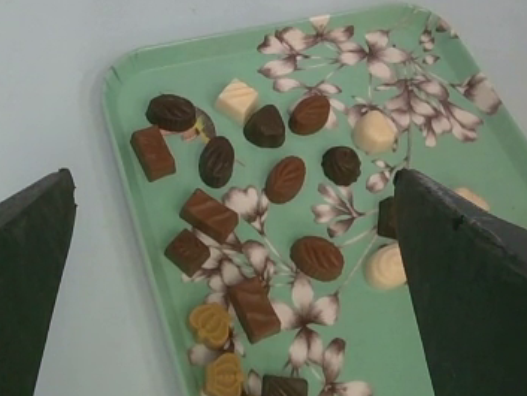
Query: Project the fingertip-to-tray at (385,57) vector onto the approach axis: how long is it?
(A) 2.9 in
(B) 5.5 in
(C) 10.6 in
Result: (C) 10.6 in
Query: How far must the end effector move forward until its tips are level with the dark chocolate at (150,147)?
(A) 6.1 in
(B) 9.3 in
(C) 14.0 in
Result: (A) 6.1 in
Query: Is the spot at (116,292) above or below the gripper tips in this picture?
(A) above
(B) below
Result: (B) below
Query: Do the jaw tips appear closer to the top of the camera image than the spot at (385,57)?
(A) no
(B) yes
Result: (A) no
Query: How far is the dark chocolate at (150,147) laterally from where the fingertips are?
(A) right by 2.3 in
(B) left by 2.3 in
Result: (B) left by 2.3 in
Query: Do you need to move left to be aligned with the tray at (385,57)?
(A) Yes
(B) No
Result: (B) No
